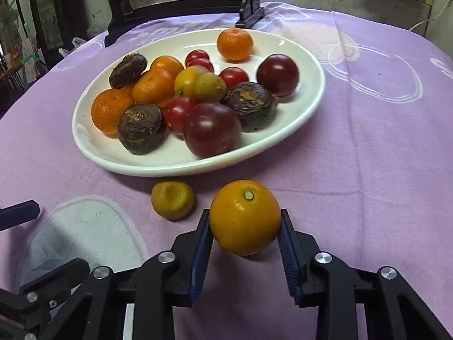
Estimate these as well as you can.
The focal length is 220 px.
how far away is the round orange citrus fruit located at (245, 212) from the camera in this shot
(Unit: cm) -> Roughly 9.5 cm.
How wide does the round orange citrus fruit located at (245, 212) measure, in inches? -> Roughly 1.4 in.
